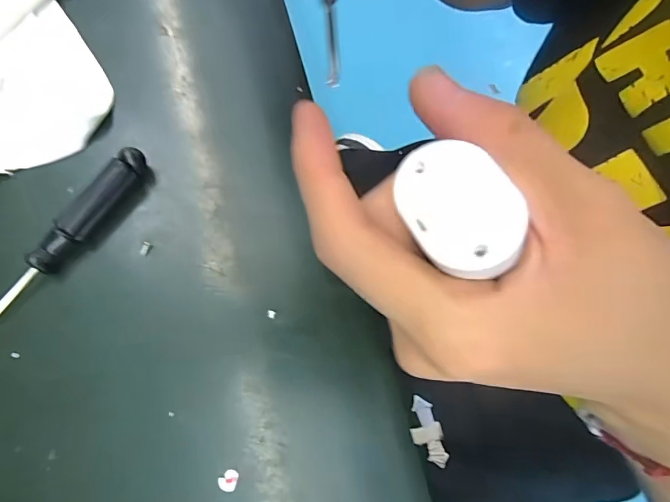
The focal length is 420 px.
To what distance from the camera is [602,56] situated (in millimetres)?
216

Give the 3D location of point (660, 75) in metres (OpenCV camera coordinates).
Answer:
(0.144, -0.079, 0.205)

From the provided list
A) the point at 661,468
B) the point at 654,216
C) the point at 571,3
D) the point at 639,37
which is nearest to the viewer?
the point at 661,468

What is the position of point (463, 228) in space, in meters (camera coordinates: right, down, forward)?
(0.030, -0.005, 0.103)

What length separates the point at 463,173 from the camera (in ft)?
0.35

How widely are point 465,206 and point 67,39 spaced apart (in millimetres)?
199

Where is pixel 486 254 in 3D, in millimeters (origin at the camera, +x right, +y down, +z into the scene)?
(34, 1, 100)

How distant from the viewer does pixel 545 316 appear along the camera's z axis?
112mm

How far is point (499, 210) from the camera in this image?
101 millimetres

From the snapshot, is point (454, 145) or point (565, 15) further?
point (565, 15)

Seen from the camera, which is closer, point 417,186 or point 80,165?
point 417,186

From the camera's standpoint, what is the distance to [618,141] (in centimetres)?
22.7

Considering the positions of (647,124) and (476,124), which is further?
(647,124)

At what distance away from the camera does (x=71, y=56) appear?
0.19 meters

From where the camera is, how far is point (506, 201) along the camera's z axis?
0.332 feet

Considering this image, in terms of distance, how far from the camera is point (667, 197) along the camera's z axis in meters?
0.22

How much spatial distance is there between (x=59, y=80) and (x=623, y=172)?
10.98 inches

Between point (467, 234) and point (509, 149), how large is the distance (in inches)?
1.24

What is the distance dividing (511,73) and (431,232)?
28.0 cm

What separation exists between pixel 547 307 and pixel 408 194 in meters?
0.04

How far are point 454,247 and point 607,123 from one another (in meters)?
0.18

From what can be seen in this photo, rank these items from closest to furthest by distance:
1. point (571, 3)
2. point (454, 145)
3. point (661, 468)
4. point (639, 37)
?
1. point (454, 145)
2. point (661, 468)
3. point (639, 37)
4. point (571, 3)

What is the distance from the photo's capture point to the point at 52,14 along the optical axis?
0.624ft
